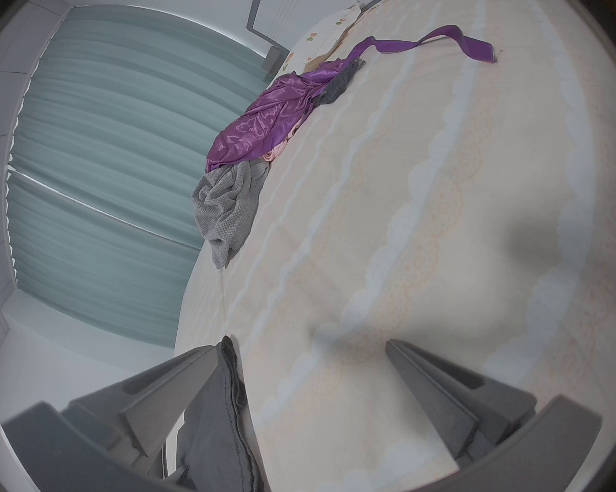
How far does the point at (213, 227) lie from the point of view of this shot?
33 centimeters

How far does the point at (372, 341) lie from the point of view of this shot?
8 centimeters

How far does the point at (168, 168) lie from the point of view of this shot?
117 centimeters

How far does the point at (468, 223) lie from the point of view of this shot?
7 centimeters

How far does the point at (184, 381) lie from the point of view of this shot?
6 centimeters

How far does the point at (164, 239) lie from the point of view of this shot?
139 centimeters

